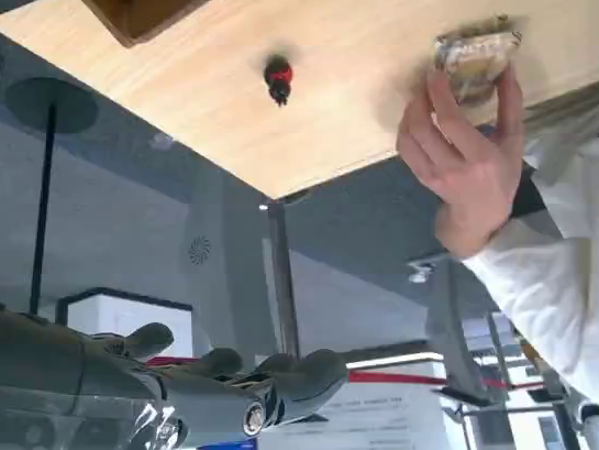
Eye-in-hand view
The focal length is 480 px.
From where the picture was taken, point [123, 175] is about 185.3 cm away.
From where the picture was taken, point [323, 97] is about 44.0 cm away.
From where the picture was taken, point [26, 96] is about 137.5 cm away.
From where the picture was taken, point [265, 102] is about 43.4 cm away.
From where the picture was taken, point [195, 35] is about 34.8 cm away.
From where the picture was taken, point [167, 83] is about 38.9 cm away.
